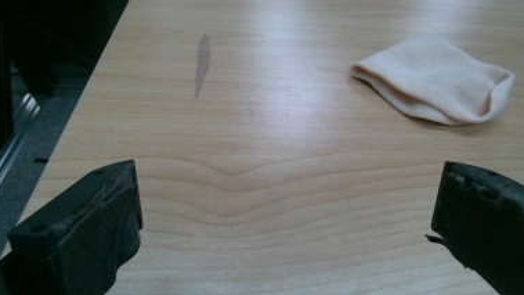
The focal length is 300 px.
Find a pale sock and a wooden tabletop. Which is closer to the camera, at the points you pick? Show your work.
Pale sock: pixel (437, 78), depth ≈ 20.8 cm
Wooden tabletop: pixel (267, 194), depth ≈ 14.7 cm
Depths: 14.7 < 20.8
Closer: wooden tabletop
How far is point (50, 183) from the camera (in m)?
0.14
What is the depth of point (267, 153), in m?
0.17
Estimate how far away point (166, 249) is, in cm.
12.3
